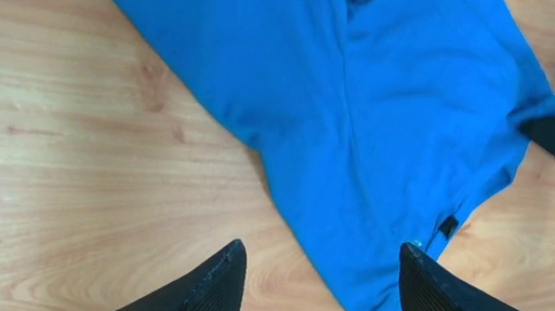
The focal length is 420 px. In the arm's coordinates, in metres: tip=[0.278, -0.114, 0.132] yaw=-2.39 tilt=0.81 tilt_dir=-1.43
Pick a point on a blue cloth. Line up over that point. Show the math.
Blue cloth: at (366, 58)
Where the gripper would land: (216, 190)
Gap right in the picture ≈ 0.102 m
Gap up in the picture ≈ 0.080 m
Picture right, in the arm's axes = (cos(yaw), sin(yaw)) = (cos(-2.39), sin(-2.39)) = (-0.731, -0.683)
Picture up, in the arm's axes = (-sin(yaw), cos(yaw)) = (0.683, -0.731)
Move = gap right × picture right + gap up × picture up = 0.102 × (-0.731, -0.683) + 0.080 × (0.683, -0.731) = (-0.020, -0.128) m
Goal = tip + move = (0.278, -0.114) + (-0.020, -0.128) = (0.258, -0.242) m
Length of the move = √((-0.020)² + (-0.128)²) = 0.130 m
Lined up before moving (within 0.02 m)? 0.130 ≥ 0.02, so no
